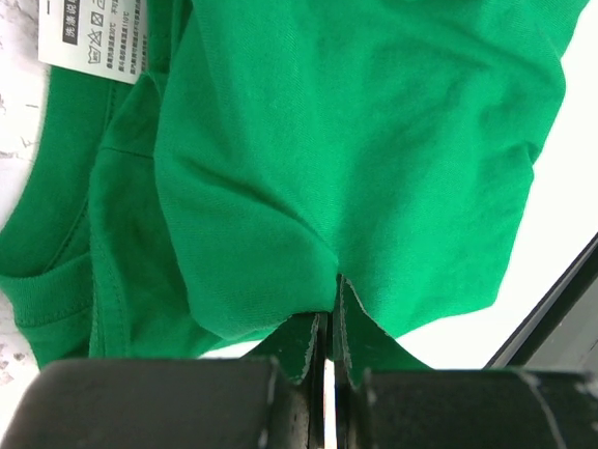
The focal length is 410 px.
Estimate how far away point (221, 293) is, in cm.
12.2
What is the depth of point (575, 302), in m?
0.33
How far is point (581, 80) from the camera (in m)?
0.24
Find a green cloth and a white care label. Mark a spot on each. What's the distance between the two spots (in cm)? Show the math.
Green cloth: at (310, 134), depth ≈ 13.3 cm
White care label: at (93, 27), depth ≈ 12.6 cm
Offset in the image plane ≈ 7.5 cm
Depth offset = 13.3 − 12.6 = 0.7 cm
Distance = √(offset in the image plane² + depth offset²) = √(7.5² + 0.7²) = 7.5 cm
